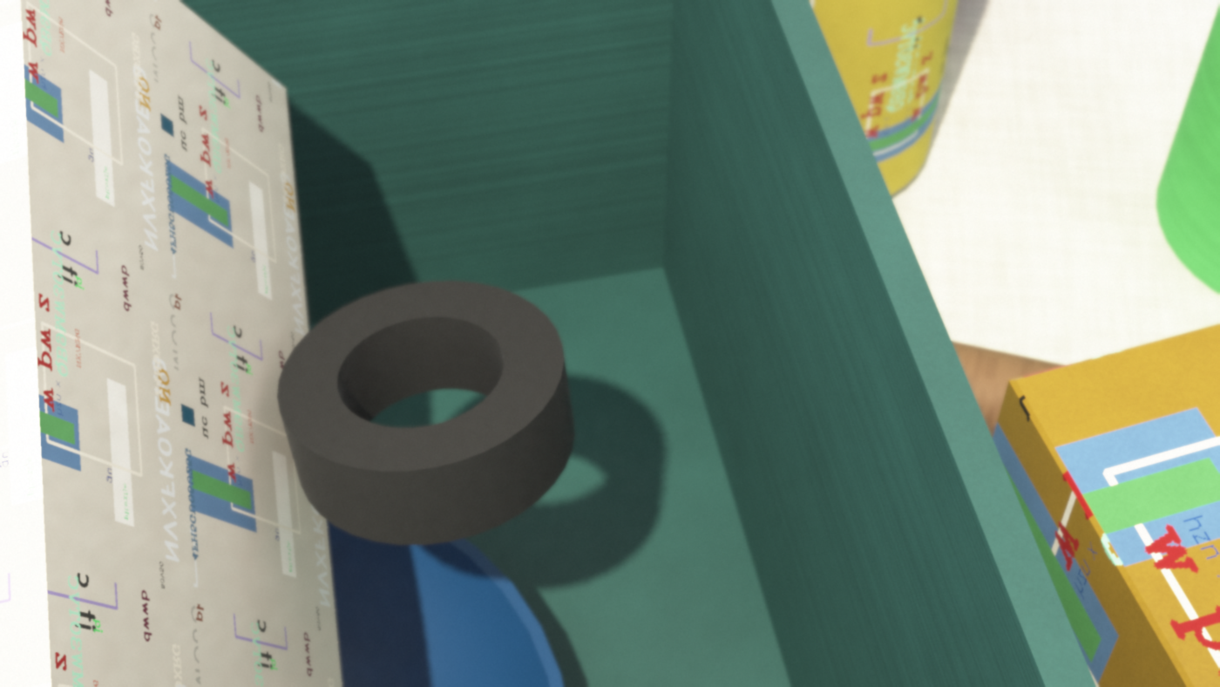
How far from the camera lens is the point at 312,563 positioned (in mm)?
362

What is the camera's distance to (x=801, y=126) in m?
0.359

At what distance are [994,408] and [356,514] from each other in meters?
0.209

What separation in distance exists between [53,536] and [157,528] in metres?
0.031

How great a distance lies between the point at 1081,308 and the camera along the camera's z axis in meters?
0.538

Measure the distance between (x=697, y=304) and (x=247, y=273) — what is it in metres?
0.165

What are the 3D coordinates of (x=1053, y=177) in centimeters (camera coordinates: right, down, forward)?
(13.6, -5.1, 57.0)

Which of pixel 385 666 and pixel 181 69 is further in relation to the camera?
pixel 385 666

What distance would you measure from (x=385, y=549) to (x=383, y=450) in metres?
0.121

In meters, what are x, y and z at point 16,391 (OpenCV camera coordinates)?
(-0.091, 0.007, 0.286)

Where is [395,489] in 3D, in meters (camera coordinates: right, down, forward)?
(-0.039, 0.026, 0.336)

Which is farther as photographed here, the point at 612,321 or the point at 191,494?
the point at 612,321

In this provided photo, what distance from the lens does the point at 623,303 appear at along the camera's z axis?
53.5 centimetres

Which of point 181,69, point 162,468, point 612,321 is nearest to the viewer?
point 162,468

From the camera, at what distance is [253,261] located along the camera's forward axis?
0.368 metres

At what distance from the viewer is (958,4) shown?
24.37 inches

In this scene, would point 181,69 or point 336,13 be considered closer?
point 181,69

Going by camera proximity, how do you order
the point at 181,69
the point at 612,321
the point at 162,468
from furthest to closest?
the point at 612,321 > the point at 181,69 > the point at 162,468

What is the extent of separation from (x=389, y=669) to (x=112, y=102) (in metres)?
0.177

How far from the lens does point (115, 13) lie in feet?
1.104

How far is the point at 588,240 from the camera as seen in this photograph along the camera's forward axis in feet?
1.729

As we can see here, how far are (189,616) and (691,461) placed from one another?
210mm

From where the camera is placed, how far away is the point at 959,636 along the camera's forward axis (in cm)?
31.1
